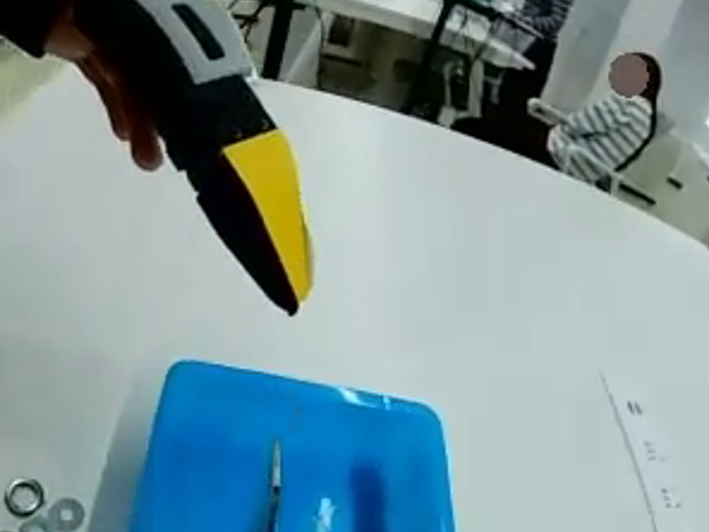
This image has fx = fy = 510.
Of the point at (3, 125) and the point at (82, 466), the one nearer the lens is the point at (82, 466).
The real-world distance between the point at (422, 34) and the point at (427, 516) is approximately 81.0 inches.
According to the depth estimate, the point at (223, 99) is 5.3 inches from the camera.
